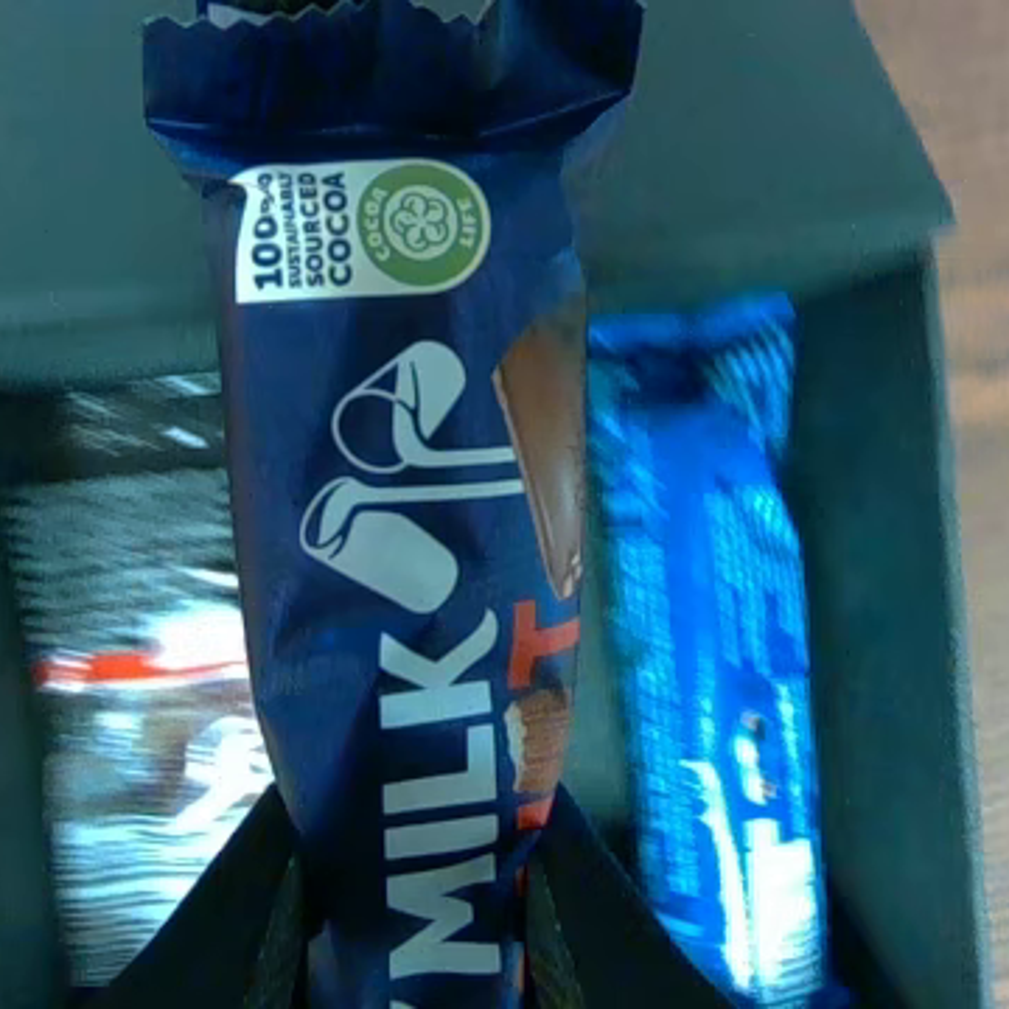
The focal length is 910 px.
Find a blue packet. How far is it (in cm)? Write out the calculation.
Pixel: (690, 374)
Endpoints: (615, 660), (805, 649)
Apparent size = √((805 - 615)² + (660 - 649)²) = 190 px
Physical size ≈ 4.2 cm
Depth = focal length · physical size / apparent size = 910 · 4.2 / 190 = 20.1 cm
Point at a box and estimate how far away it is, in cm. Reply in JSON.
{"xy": [18, 284], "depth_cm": 14.9}
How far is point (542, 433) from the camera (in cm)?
6.8
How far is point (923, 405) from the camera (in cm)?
16.9
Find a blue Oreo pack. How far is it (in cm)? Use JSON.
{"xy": [374, 124], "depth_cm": 6.7}
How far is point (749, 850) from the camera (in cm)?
20.3
